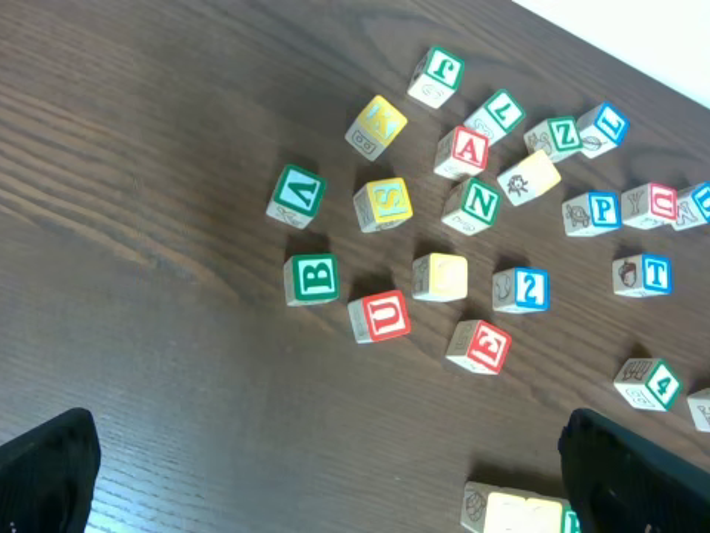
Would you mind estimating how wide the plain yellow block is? 38 mm
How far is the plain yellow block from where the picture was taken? 342 mm
